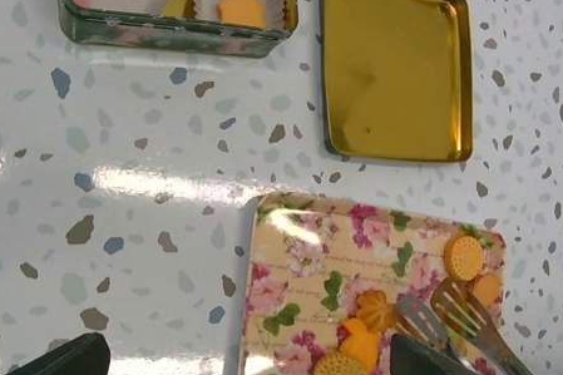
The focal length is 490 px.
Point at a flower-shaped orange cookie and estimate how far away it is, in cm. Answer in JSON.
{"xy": [242, 9], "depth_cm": 39.1}
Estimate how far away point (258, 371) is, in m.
0.420
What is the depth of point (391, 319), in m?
0.463
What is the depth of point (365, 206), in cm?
44.6
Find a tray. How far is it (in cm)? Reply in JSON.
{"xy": [398, 44], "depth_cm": 48.1}
